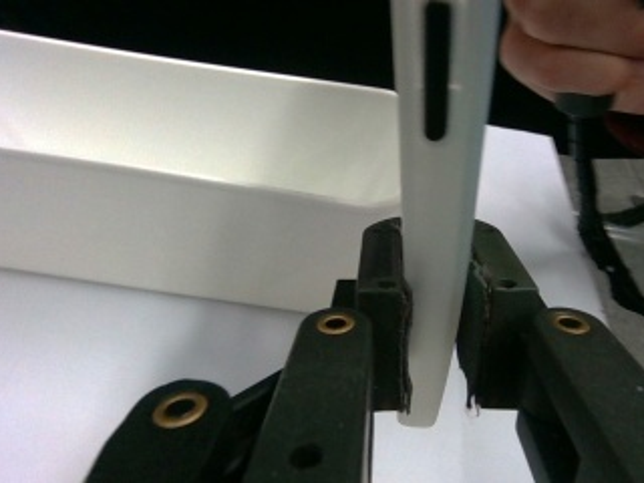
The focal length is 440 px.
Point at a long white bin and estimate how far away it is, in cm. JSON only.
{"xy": [186, 178], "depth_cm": 17.4}
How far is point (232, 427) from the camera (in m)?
0.058
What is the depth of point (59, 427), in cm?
19.2
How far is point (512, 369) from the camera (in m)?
0.082
